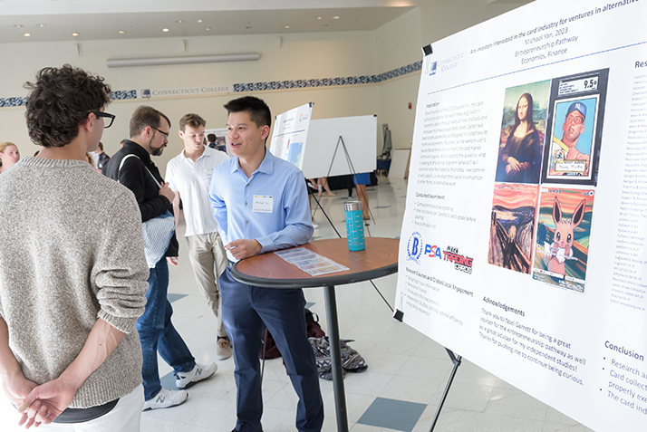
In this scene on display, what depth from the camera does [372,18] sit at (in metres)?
12.1

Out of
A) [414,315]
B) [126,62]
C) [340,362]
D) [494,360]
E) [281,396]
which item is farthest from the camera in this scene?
[126,62]

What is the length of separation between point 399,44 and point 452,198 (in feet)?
40.8

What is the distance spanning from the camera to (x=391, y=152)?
13.7m

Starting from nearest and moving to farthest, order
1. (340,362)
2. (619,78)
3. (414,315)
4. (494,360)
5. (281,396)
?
(619,78)
(494,360)
(414,315)
(340,362)
(281,396)

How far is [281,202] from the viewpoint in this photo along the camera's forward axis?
2078 mm

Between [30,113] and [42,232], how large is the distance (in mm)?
300

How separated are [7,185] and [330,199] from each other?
922cm

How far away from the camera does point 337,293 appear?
3.95 meters

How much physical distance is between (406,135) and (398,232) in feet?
25.0

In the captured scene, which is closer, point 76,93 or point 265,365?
point 76,93

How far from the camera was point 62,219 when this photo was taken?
107 centimetres

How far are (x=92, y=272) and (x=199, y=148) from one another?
2.25 m

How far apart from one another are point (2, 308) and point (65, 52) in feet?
40.4

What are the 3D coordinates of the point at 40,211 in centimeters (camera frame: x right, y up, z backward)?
(-67, 1, -107)

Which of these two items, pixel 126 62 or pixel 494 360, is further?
pixel 126 62

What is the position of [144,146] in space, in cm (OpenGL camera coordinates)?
(-98, 38, -248)

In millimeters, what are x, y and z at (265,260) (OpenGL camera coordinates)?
(-241, -186, -1895)

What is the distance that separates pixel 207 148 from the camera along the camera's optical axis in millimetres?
3299

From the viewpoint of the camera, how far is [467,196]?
105 centimetres

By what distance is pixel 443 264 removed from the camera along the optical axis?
1.12m

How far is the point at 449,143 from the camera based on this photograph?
1121mm
